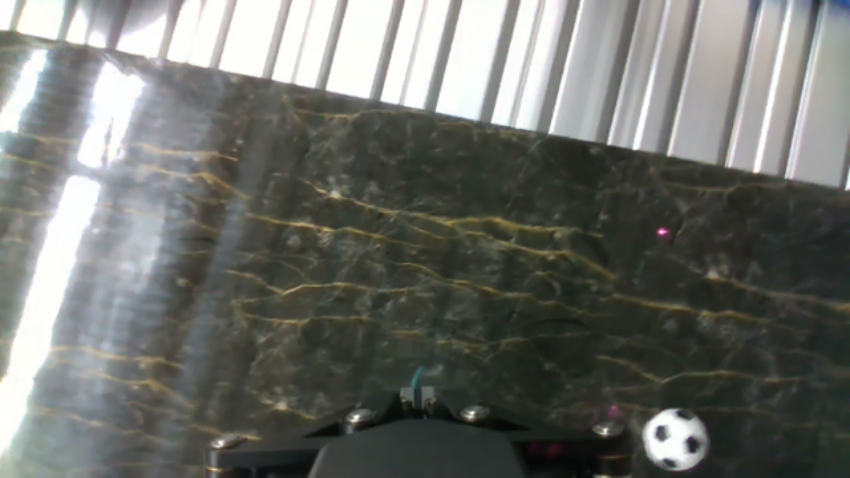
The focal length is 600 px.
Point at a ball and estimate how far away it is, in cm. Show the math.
Location: (674, 430)
Edges: (643, 440), (708, 440)
Size in the image = 708 - 643 = 65 px
Actual size ≈ 4.1 cm
Depth = focal length · actual size / size in the image = 600 · 4.1 / 65 = 37.8 cm
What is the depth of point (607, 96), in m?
0.409
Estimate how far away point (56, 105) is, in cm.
41.1
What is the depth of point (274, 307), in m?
0.398
